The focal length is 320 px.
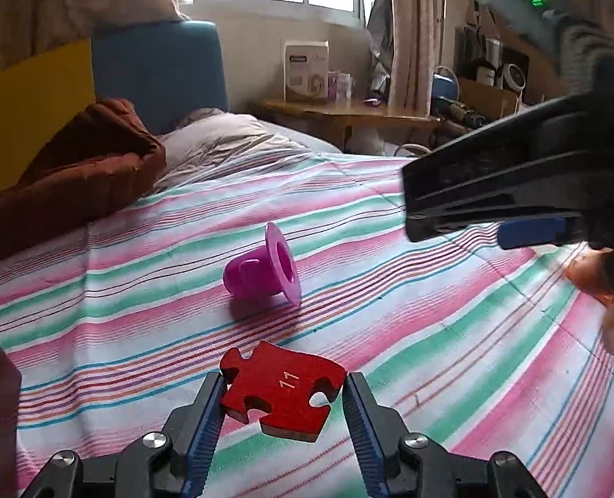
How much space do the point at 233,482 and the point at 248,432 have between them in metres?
0.027

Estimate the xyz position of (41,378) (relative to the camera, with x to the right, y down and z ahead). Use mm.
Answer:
(-164, 73, 132)

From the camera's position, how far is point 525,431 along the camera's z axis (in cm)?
12.1

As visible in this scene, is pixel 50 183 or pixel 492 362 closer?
pixel 492 362

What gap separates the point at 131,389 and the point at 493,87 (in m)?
2.150

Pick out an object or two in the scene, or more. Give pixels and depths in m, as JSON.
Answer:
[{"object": "magenta funnel-shaped cup", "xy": [263, 273], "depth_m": 0.190}, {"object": "striped bedspread", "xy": [394, 327], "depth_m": 0.192}]

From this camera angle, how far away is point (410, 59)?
4.034ft

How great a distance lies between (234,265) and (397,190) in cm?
26.8

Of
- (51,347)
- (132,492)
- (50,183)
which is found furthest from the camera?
(50,183)

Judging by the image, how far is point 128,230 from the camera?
281 millimetres

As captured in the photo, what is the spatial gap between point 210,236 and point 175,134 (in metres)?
0.412

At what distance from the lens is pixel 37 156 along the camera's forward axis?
0.410 meters

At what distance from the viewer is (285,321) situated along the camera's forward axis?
19.4 cm

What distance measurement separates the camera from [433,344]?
180 millimetres

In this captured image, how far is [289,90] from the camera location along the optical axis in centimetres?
100.4

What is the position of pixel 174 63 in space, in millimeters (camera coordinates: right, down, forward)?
(-345, -527, 711)

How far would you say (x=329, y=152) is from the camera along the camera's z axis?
1.893 ft

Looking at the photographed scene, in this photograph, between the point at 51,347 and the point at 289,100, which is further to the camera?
the point at 289,100
